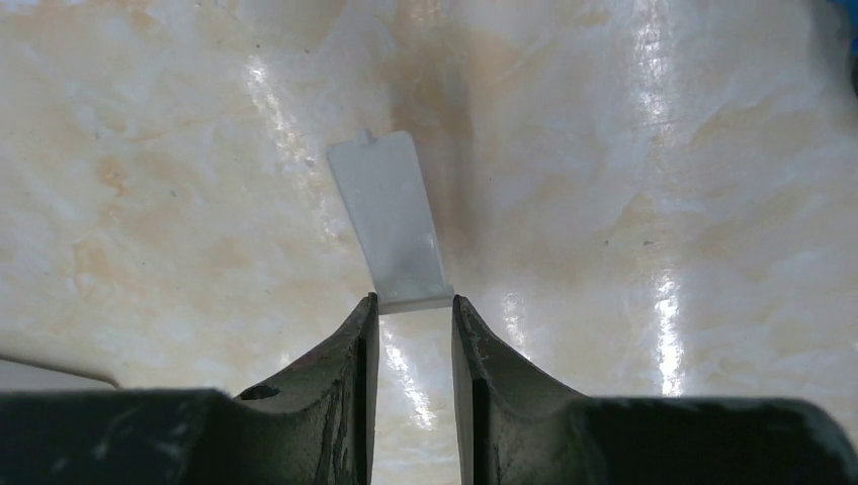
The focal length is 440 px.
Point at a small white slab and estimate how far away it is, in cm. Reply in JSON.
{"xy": [373, 162], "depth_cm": 11.3}
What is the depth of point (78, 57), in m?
0.135
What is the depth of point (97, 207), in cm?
16.6
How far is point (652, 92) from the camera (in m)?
0.118
